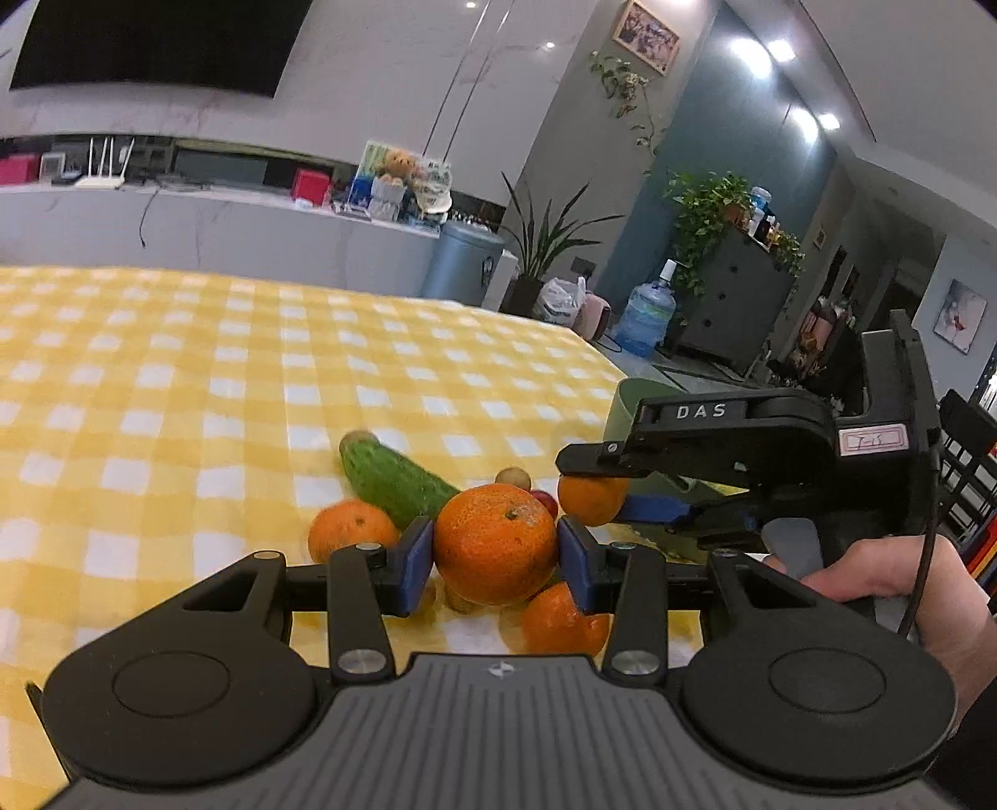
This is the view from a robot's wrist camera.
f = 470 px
I want to know how far the large mandarin is from the camera.
Answer:
0.130 m
the large mandarin, width
Answer:
0.037 m
